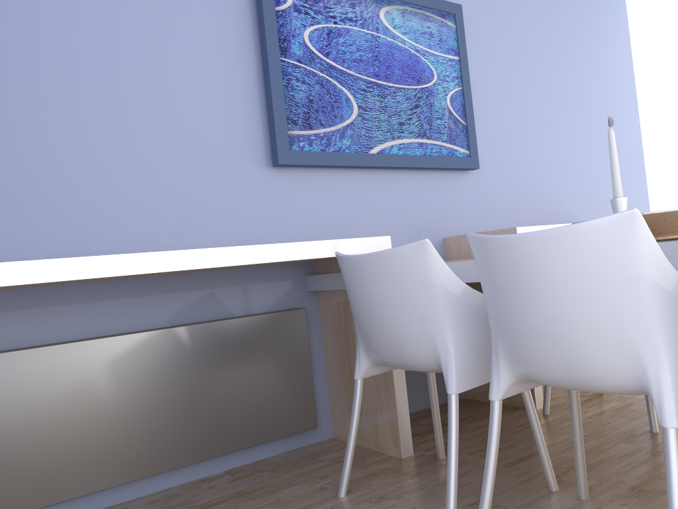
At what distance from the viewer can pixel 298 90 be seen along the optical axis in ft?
8.33

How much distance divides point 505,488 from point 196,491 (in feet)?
3.49

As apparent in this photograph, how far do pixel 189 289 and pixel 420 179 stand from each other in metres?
1.35

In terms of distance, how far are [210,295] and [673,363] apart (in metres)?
1.64

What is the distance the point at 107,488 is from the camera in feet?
6.42

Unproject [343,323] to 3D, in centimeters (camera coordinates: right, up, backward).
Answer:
(2, -29, -245)

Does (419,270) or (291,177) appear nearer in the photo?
(419,270)

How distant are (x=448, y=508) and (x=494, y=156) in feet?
7.51

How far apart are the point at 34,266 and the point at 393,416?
1.35m

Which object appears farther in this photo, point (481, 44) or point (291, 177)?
point (481, 44)

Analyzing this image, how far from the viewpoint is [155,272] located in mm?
1724

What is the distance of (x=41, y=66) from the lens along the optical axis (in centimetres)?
202

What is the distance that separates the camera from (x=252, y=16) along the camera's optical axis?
252 centimetres

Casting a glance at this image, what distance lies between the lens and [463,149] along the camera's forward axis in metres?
3.12

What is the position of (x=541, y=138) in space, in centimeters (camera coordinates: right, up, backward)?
(125, 72, -364)

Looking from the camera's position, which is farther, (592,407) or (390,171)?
(390,171)

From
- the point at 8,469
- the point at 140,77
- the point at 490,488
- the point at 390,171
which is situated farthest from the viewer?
the point at 390,171

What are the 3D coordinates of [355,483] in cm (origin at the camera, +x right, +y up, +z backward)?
(6, -78, -201)

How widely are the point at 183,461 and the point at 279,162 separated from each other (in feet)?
4.01

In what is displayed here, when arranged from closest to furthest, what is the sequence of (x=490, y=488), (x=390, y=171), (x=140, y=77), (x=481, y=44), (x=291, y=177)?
(x=490, y=488) < (x=140, y=77) < (x=291, y=177) < (x=390, y=171) < (x=481, y=44)

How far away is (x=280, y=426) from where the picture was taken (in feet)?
7.70

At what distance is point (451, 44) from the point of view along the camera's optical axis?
3.13 metres

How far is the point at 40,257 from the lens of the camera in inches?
77.4
